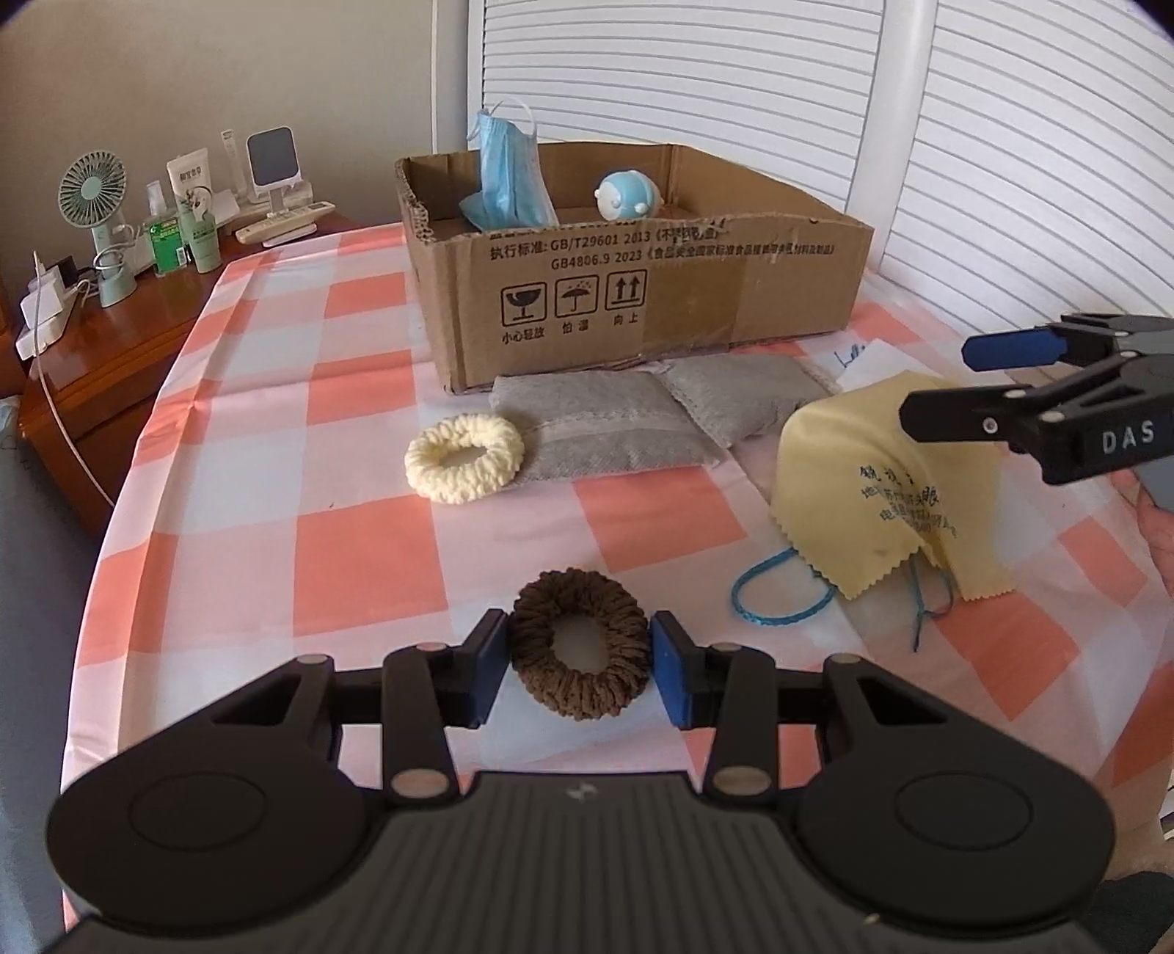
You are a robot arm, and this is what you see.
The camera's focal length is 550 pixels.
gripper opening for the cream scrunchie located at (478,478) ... 5 cm
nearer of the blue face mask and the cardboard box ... the cardboard box
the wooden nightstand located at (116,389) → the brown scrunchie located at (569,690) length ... 54 cm
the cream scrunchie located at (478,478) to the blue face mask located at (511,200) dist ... 23 cm
